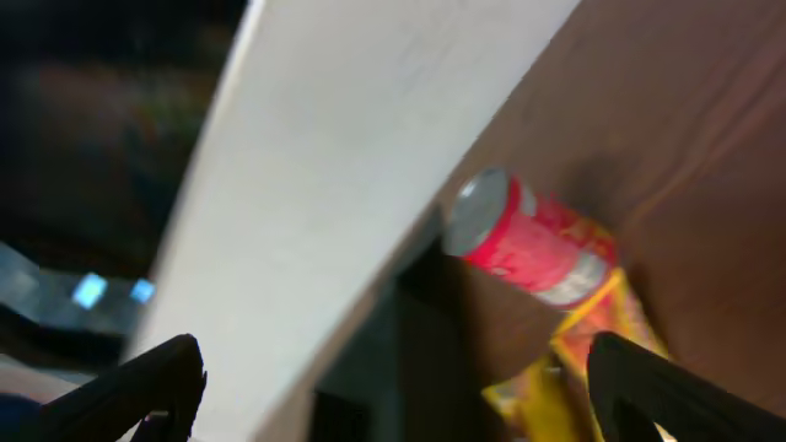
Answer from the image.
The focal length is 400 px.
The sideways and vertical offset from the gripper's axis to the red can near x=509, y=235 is 73 millimetres to the right and 41 millimetres down.
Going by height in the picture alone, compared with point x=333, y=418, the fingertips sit higher.
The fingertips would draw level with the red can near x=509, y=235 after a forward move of 150 millimetres.
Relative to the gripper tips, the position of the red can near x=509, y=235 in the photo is higher.
